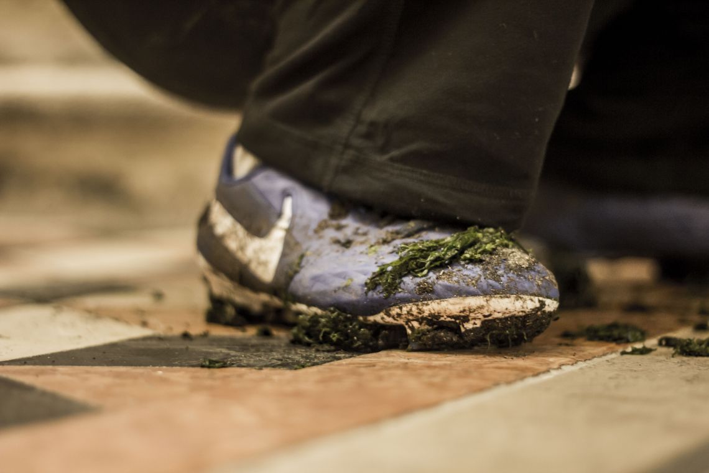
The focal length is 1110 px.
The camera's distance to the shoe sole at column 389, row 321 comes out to 83.8 centimetres.
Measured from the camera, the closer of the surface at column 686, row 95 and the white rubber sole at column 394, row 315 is the white rubber sole at column 394, row 315.
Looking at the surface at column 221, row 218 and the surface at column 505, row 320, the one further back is the surface at column 221, row 218.
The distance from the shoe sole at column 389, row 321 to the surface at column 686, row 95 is 54.7 centimetres.
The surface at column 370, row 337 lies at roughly 84.9 centimetres from the camera.
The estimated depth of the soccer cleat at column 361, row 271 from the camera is 84.9 centimetres.
